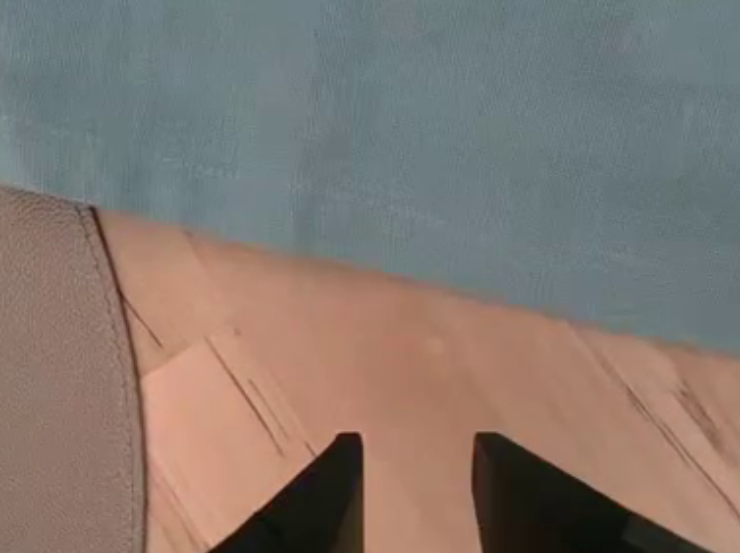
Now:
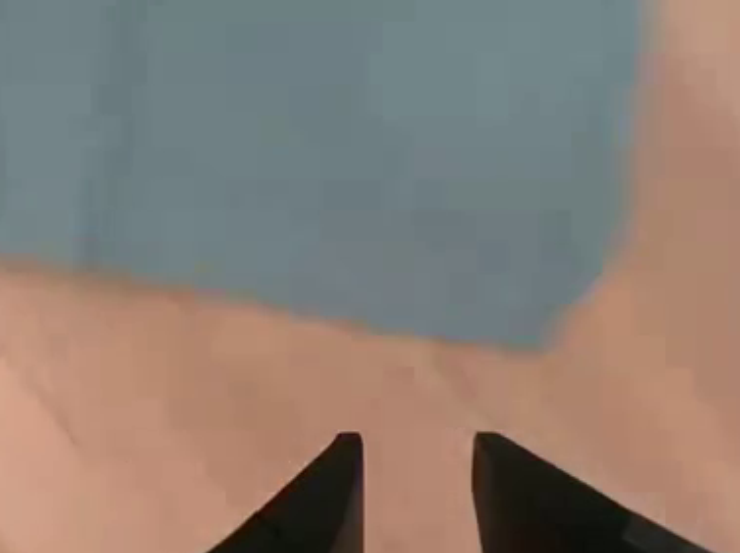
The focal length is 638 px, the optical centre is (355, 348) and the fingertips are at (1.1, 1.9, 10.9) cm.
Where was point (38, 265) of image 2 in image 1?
[247, 249]
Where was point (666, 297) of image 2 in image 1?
out of view
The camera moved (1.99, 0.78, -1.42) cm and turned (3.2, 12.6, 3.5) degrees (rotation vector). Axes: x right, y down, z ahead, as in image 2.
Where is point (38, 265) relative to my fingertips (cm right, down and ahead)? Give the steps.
Same point in image 1: (247, 249)
Lens distortion: small
Corrected for the turn = (247, 249) rotated by (-3.2, -12.6, -3.5) degrees = (91, 292)
Shift in x = 91 - 38 = 53 px
Pixels from centre = 91 - 355 = -264 px
Depth = (focal length * move right - pixels from centre * move ahead) / shift = (638 * 1.99 - (-264) * (-1.42)) / 53 = (1269.62 - 374.88) / 53 = 894.74 / 53 = 16.9 cm
Right of the camera = (x - centre x) * depth / focal length = (38 - 355) * 16.9 / 638 = -8.4 cm
Down from the camera = (y - centre y) * depth / focal length = (265 - 348) * 16.9 / 638 = -2.2 cm
Offset = (right, down, depth) - fingertips = (-8.4, -2.2, 16.9) - (1.1, 1.9, 10.9) = (-9.5, -4.1, 6.0) cm
Between the fingers? no
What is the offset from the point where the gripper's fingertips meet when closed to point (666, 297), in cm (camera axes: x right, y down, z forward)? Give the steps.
Same point in image 1: out of view, so can't triangulate
Depth by eye ≈ 17.0 cm
Right of the camera = (x - centre x) * depth / focal length = (666 - 355) * 17.0 / 638 = 8.3 cm
Down from the camera = (y - centre y) * depth / focal length = (297 - 348) * 17.0 / 638 = -1.4 cm
Offset = (right, down, depth) - fingertips = (8.3, -1.4, 17.0) - (1.1, 1.9, 10.9) = (7.2, -3.3, 6.1) cm
Between the fingers? no
